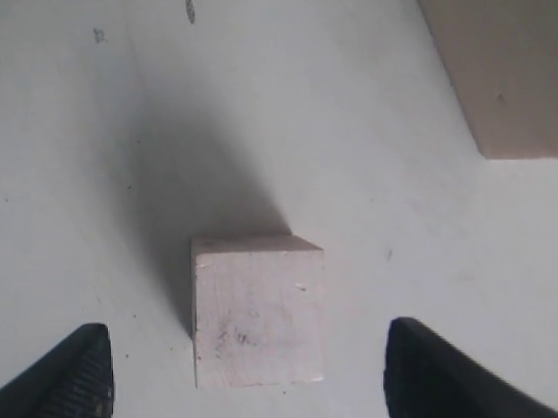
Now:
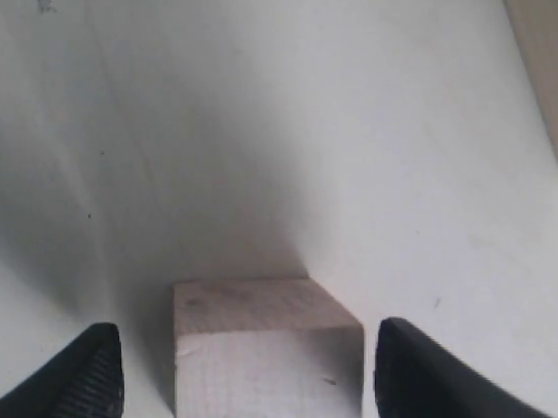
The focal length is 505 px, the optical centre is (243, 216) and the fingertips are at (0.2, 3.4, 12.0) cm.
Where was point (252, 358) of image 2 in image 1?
[247, 271]
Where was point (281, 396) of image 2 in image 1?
[267, 298]
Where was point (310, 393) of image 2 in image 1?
[288, 297]
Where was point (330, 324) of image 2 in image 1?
[301, 250]
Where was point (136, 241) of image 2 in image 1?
[163, 205]
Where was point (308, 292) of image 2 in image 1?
[290, 240]
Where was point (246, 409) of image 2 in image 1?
[243, 306]
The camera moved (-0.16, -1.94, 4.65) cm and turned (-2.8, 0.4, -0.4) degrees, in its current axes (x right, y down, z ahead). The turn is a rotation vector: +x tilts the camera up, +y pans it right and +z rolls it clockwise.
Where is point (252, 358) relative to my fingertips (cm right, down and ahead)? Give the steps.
In image 1: (247, 271)
Lens distortion: small
Corrected for the turn = (247, 271) rotated by (2.8, -0.4, 0.4) degrees = (243, 246)
Disparity in y = 246 - 358 = -112 px
Pixels from centre = 246 - 216 = 30 px
Depth = (focal length * move down - pixels from centre * move ahead) / disparity = (505 * (-1.94) - 30 * 4.65) / (-112) = (-979.7 - 139.5) / (-112) = -1119.2 / (-112) = 10.0 cm
Right of the camera = (x - centre x) * depth / focal length = (252 - 243) * 10.0 / 505 = 0.2 cm
Down from the camera = (y - centre y) * depth / focal length = (358 - 216) * 10.0 / 505 = 2.8 cm
From the fingertips = (right, down, depth) - fingertips = (0.2, 2.8, 10.0) - (0.2, 3.4, 12.0) = (0.0, -0.6, -2.0) cm
Between the fingers? maybe
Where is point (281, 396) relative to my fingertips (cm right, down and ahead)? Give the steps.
In image 1: (267, 298)
Lens distortion: small
Corrected for the turn = (267, 298) rotated by (2.8, -0.4, 0.4) degrees = (263, 273)
Disparity in y = 273 - 396 = -123 px
Pixels from centre = 273 - 216 = 57 px
Depth = (focal length * move down - pixels from centre * move ahead) / disparity = (505 * (-1.94) - 57 * 4.65) / (-123) = (-979.7 - 265.05) / (-123) = -1244.75 / (-123) = 10.1 cm
Right of the camera = (x - centre x) * depth / focal length = (281 - 243) * 10.1 / 505 = 0.8 cm
Down from the camera = (y - centre y) * depth / focal length = (396 - 216) * 10.1 / 505 = 3.6 cm
From the fingertips = (right, down, depth) - fingertips = (0.8, 3.6, 10.1) - (0.2, 3.4, 12.0) = (0.6, 0.2, -1.9) cm
Between the fingers? yes
